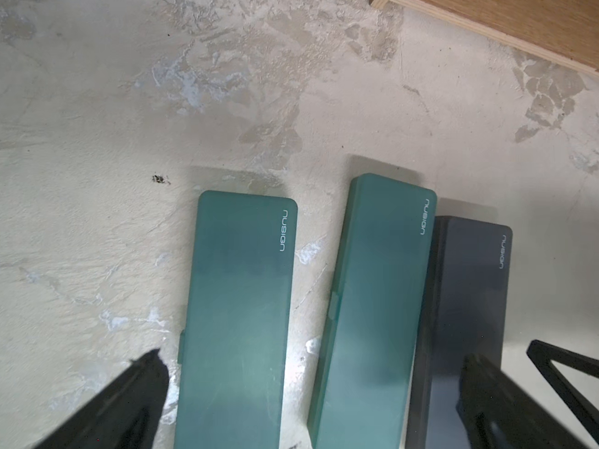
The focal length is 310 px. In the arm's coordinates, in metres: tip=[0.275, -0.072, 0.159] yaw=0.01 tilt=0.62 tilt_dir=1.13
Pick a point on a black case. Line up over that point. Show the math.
Black case: pixel (469, 262)
Going straight down, the gripper lands at: (264, 289)
Gap right in the image ≈ 0.167 m
Gap up in the image ≈ 0.010 m
Image right, in the arm's axes = (cos(yaw), sin(yaw)) = (cos(0.01), sin(0.01)) = (1.000, 0.010)
Image up, in the arm's axes = (-sin(yaw), cos(yaw)) = (-0.010, 1.000)
Move = gap right × image right + gap up × image up = 0.167 × (1.000, 0.010) + 0.010 × (-0.010, 1.000) = (0.167, 0.012) m
New position = tip + move = (0.275, -0.072) + (0.167, 0.012) = (0.442, -0.060) m
Distance to move = √(0.167² + 0.012²) = 0.167 m
Lined up to begin with (within 0.02 m)? 0.167 ≥ 0.02, so no
